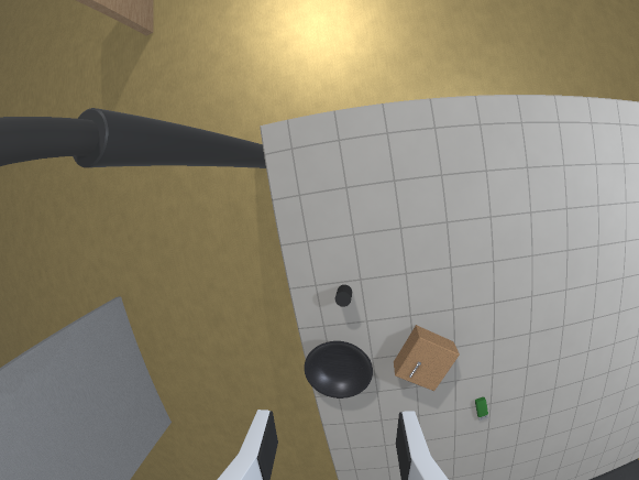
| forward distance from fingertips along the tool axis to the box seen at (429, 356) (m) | 0.233 |
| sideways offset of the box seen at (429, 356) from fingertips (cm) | right: 10.5 |
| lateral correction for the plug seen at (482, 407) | right |
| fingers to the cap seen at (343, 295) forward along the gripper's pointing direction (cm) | 25.2 |
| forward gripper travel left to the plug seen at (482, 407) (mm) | 250 |
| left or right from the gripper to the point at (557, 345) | right |
